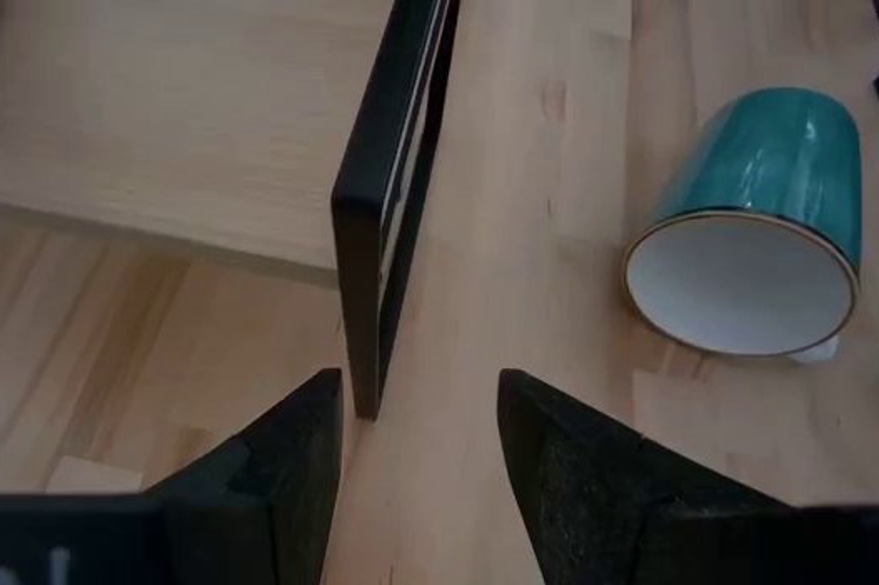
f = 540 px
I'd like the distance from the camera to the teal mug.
24.5 cm, roughly.
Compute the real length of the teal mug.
It's 13.9 cm long.
